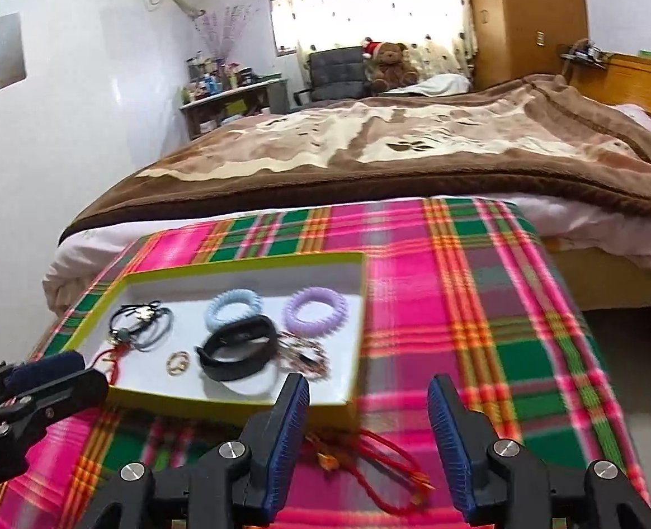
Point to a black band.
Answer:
[236,346]

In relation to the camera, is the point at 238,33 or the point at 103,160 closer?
the point at 103,160

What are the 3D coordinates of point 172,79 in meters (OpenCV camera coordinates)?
(-1.184, -1.411, 2.149)

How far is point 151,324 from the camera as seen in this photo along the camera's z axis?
311mm

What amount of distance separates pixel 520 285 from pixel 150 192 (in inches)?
33.50

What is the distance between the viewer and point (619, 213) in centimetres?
44.8

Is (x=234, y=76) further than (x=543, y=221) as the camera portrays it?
Yes

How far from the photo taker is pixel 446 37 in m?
2.064

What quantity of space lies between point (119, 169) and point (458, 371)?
82.89 inches

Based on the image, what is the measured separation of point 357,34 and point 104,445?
110.45 inches

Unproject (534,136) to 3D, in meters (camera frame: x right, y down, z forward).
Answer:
(0.662, -0.441, 0.920)

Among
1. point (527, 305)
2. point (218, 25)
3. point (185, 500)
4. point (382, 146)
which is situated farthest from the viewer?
point (218, 25)

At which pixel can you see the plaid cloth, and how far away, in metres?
(452, 325), 0.242 metres

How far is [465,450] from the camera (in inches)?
2.75

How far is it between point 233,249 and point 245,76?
8.178 feet

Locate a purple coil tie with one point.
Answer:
(316,310)

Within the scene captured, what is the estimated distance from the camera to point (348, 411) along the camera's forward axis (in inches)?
6.75

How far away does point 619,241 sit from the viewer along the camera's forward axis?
46.1 centimetres

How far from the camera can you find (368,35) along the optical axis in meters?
2.208

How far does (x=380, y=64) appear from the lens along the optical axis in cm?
220.6
